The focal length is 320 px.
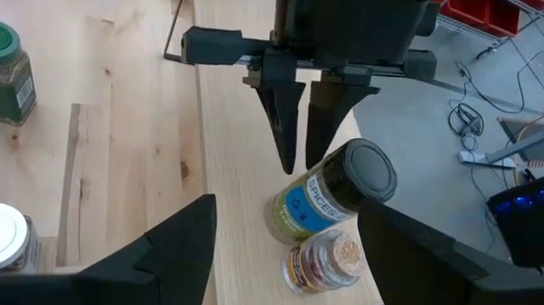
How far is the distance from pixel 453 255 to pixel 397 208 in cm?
185.4

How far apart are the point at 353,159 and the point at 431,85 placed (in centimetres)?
281.7

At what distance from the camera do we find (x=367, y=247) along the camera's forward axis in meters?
0.099

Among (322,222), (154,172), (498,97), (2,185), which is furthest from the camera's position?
(498,97)

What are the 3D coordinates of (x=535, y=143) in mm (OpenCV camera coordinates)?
(1839, -61, 2300)

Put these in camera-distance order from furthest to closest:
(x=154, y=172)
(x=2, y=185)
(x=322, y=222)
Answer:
(x=154, y=172)
(x=2, y=185)
(x=322, y=222)

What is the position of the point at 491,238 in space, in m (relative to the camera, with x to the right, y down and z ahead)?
(1.384, 0.546, 2.064)

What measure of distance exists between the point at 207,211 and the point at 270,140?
8.94 inches

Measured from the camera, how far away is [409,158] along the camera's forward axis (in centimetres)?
204.9

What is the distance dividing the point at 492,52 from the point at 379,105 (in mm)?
2162

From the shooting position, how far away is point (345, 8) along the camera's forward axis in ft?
0.548

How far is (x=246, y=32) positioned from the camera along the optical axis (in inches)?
14.92

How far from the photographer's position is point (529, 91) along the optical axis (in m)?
3.367

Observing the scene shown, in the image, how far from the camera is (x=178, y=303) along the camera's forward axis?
69 millimetres

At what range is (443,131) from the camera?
7.897 ft

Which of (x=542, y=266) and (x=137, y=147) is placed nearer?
(x=137, y=147)

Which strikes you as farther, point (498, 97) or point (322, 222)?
point (498, 97)

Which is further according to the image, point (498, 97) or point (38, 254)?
point (498, 97)

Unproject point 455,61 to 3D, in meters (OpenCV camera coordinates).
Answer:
(1.704, -0.846, 3.049)

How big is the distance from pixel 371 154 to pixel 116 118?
333mm

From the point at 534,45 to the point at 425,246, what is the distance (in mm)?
5220

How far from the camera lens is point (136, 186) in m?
0.378

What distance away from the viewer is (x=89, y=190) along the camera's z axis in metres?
0.350
